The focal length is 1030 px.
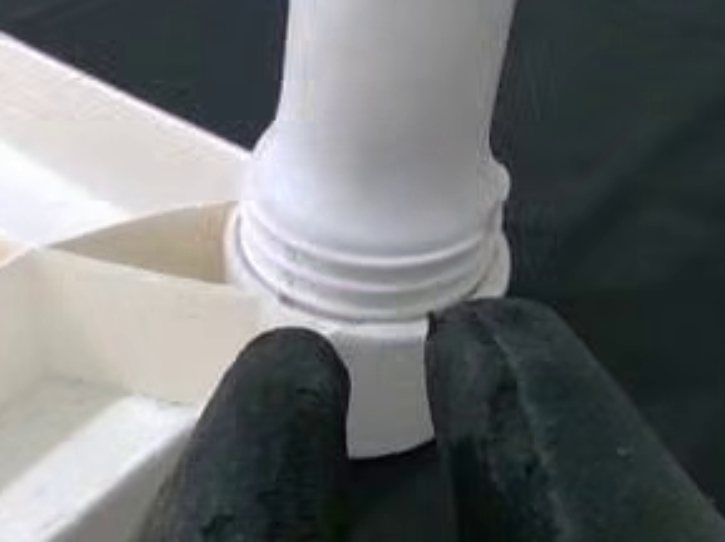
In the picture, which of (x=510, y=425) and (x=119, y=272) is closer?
(x=510, y=425)

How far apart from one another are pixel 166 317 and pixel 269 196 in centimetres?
3.3

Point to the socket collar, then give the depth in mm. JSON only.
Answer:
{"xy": [380, 292], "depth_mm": 207}

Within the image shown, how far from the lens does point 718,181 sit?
0.347 meters

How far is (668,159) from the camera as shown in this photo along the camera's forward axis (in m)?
0.354

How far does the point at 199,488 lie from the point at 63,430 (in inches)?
5.79

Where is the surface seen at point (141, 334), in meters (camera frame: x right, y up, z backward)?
(-0.046, -0.013, -0.211)

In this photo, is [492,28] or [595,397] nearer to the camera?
[595,397]

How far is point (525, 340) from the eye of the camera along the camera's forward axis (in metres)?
0.085

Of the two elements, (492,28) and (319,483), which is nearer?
(319,483)

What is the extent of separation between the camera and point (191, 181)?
25.6 cm

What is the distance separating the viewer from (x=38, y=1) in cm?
40.7

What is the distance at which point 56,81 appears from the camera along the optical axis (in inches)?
10.96

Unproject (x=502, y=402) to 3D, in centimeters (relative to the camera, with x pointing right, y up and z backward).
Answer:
(1.1, -1.0, -7.7)

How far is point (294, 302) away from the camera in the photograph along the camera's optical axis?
0.209 metres

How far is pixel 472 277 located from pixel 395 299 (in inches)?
0.75

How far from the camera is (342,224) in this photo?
20.5 cm
